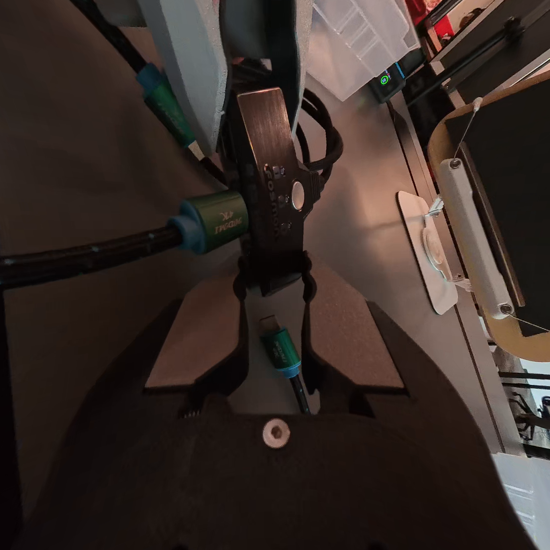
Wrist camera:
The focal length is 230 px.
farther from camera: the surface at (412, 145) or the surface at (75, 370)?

the surface at (412, 145)

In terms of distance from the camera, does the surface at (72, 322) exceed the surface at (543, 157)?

nope

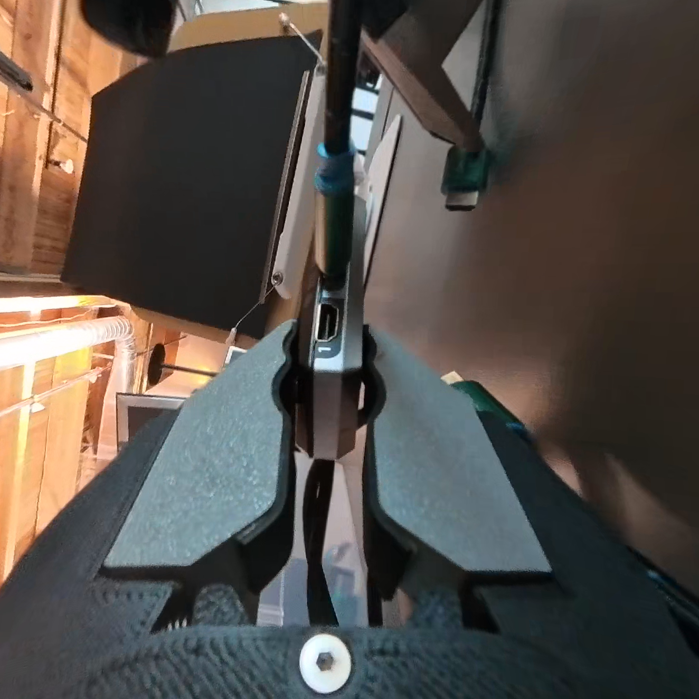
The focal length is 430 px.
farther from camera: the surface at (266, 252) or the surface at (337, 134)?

the surface at (266, 252)

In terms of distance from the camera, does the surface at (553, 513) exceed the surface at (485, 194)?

nope

